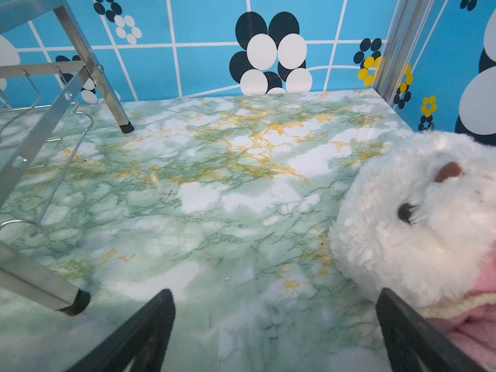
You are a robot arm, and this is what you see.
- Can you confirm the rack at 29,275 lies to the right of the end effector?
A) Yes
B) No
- B) No
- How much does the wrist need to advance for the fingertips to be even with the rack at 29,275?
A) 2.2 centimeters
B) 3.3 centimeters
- A) 2.2 centimeters
